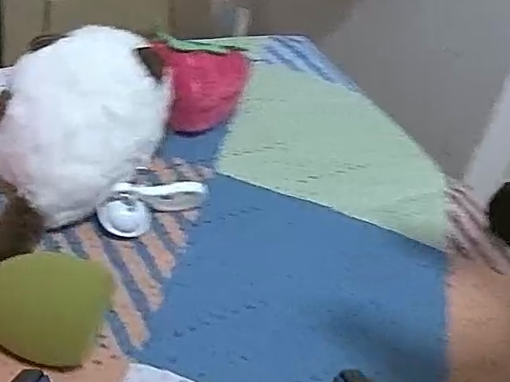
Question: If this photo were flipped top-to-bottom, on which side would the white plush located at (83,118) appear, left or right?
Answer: left

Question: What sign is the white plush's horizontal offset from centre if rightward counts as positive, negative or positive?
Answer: negative

